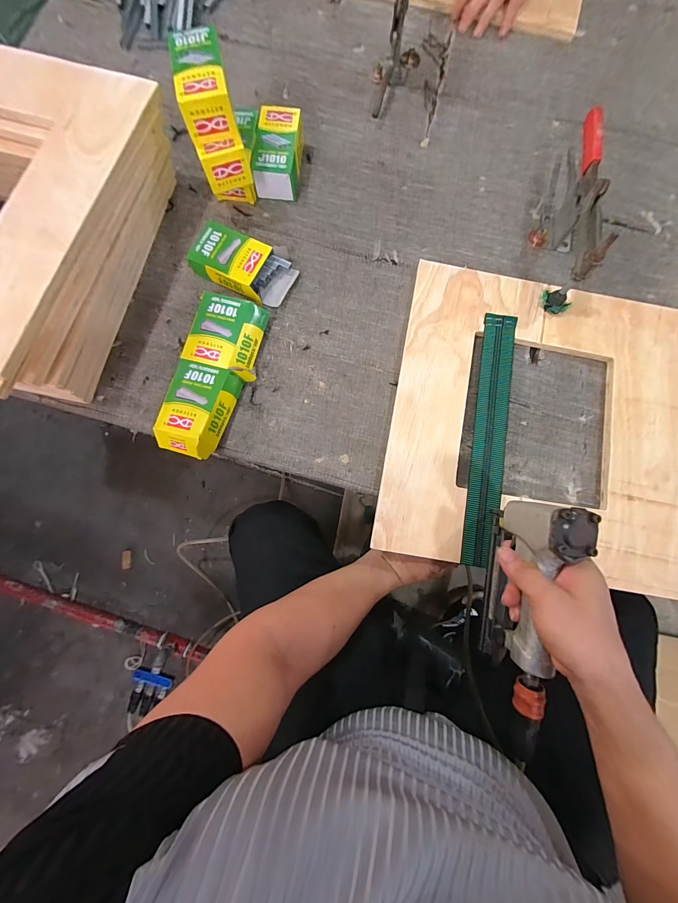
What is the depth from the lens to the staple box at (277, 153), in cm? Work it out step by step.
Opposite edges: (281, 106), (271, 200)
True span parallel to the image plane ≈ 15.4 cm
Span in the image = sqrt((281 - 271)^2 + (200 - 106)^2) = 95 px
Focal length ≈ 340 px
Distance from the camera = focal length * true span / span in the image = 340 * 15.4 / 95 = 55.1 cm
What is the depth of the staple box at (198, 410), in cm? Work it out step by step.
Opposite edges: (213, 368), (179, 453)
True span parallel to the image plane ≈ 13.0 cm
Span in the image = sqrt((213 - 179)^2 + (453 - 368)^2) = 92 px
Distance from the camera = focal length * true span / span in the image = 340 * 13.0 / 92 = 48.0 cm
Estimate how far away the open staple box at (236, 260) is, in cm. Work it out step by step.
Opposite edges: (193, 243), (291, 288)
True span parallel to the image plane ≈ 16.7 cm
Span in the image = sqrt((291 - 193)^2 + (288 - 243)^2) = 108 px
Distance from the camera = focal length * true span / span in the image = 340 * 16.7 / 108 = 52.6 cm
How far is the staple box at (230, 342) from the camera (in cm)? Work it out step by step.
Opposite edges: (192, 323), (260, 347)
True span parallel to the image plane ≈ 10.8 cm
Span in the image = sqrt((260 - 192)^2 + (347 - 323)^2) = 72 px
Distance from the camera = focal length * true span / span in the image = 340 * 10.8 / 72 = 51.0 cm
